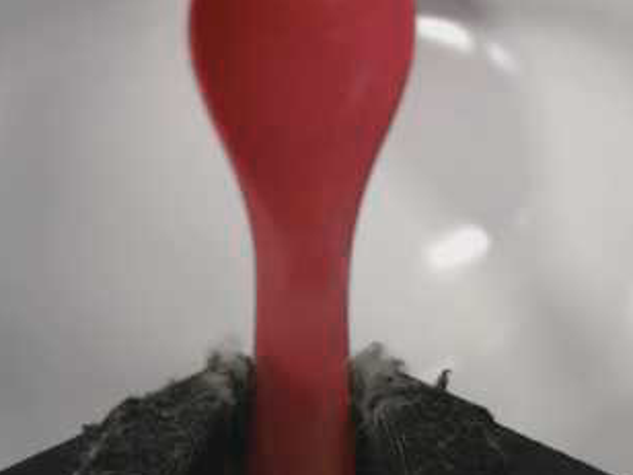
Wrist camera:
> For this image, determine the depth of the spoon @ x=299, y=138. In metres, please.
approximately 0.170m
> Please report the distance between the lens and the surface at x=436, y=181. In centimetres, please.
approximately 26.7cm
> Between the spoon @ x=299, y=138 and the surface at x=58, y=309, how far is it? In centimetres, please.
approximately 9.7cm
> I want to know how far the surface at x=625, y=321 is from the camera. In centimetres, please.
approximately 23.3cm
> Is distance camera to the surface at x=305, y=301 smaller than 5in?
no
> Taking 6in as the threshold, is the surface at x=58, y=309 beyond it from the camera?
yes
